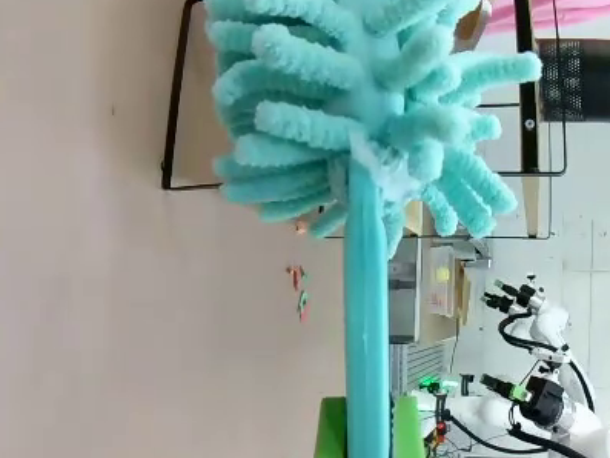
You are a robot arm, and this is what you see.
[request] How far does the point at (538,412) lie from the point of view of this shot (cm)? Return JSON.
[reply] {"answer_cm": 99.8}
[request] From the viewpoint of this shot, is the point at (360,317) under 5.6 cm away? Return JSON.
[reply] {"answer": false}
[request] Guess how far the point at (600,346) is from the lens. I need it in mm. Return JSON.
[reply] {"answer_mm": 3181}
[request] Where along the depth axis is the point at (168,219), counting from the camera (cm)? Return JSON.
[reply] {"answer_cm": 53.4}
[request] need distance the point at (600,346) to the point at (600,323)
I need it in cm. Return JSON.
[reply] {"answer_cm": 15.2}
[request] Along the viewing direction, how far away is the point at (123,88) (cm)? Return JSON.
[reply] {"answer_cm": 47.4}
